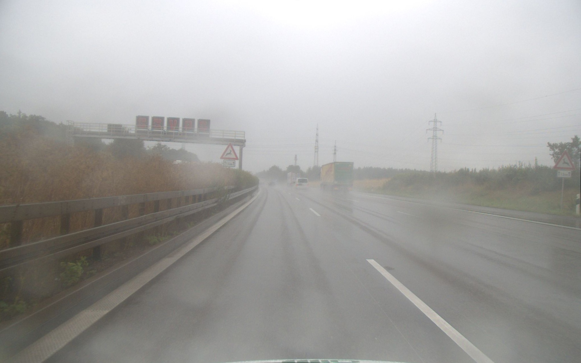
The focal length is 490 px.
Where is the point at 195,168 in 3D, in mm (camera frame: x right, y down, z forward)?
(-6162, -585, 30185)

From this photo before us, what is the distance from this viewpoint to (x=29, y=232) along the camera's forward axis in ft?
22.3

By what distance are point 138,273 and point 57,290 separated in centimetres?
188

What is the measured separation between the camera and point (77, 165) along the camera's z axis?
7211 millimetres

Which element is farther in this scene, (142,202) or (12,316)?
(142,202)

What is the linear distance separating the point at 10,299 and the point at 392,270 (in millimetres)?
5553

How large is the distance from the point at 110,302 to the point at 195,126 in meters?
24.8

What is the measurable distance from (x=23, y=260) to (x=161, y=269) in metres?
3.02

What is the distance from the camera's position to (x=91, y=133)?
196 ft

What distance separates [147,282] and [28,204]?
207cm

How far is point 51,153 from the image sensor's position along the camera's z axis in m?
7.04

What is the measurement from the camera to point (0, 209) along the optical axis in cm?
493

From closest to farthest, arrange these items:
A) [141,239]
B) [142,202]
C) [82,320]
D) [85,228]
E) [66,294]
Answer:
[82,320], [66,294], [85,228], [141,239], [142,202]

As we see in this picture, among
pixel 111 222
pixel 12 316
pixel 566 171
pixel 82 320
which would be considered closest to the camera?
pixel 12 316

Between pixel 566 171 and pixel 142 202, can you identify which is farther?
pixel 566 171

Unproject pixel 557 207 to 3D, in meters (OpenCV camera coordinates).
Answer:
(14.62, 1.53, 27.25)

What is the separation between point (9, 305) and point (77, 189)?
2887 millimetres

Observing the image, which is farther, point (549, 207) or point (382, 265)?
point (549, 207)

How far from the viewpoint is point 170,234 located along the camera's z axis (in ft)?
38.3

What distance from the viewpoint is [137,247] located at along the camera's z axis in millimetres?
9653

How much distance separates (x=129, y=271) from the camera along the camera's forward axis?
770cm

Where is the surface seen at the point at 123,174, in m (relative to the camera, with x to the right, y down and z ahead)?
(-3.32, -0.08, 9.43)

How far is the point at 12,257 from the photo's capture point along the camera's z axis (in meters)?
5.42
